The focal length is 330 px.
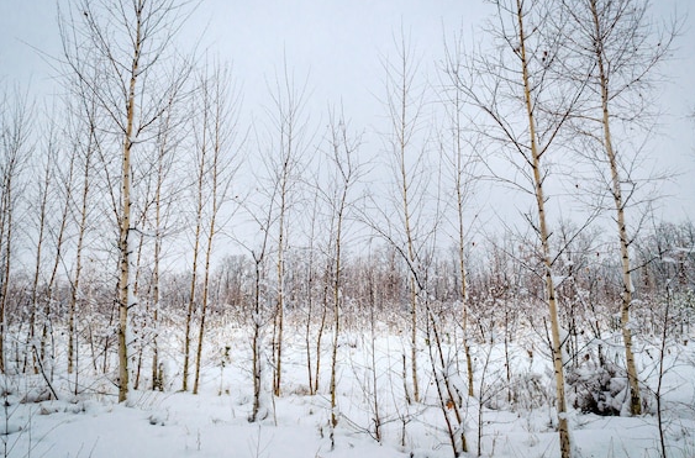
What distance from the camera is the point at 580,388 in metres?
6.33

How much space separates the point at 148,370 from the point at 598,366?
12.0 m

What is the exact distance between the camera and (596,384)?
241 inches

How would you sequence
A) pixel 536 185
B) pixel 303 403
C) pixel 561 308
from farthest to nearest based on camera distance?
pixel 561 308 > pixel 303 403 > pixel 536 185

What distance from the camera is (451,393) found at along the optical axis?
364 cm

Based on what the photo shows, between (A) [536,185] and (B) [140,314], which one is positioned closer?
(A) [536,185]

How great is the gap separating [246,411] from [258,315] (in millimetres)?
2399

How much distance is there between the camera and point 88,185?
8.83m

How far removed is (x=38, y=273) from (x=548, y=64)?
12745mm

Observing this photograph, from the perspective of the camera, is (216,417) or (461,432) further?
(216,417)

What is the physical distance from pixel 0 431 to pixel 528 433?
6519 millimetres

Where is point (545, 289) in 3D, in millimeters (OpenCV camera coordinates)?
(2557, 782, 4285)

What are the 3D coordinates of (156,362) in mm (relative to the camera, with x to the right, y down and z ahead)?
(-4619, 3212, 7958)

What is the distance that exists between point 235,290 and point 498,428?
3658 centimetres

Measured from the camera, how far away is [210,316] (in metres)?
16.3

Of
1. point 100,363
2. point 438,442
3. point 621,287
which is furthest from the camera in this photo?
point 100,363

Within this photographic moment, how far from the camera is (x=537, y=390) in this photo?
7140mm

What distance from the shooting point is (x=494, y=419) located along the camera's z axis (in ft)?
18.8

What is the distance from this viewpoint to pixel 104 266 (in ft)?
19.4

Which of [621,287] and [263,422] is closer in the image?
[263,422]

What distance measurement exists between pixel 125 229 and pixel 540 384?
8.44 meters

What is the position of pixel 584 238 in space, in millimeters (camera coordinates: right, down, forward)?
(5320, 219, 7402)

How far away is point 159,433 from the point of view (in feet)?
12.5
